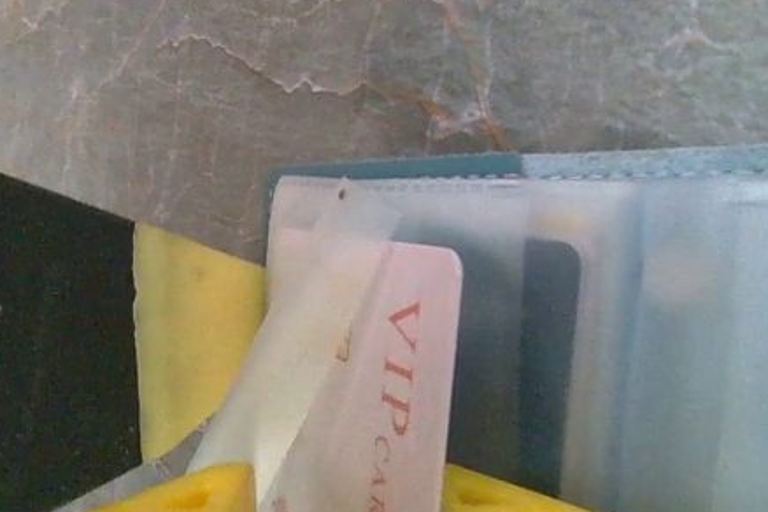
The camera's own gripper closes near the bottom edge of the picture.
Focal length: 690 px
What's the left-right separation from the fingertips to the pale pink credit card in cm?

0.2 cm to the right

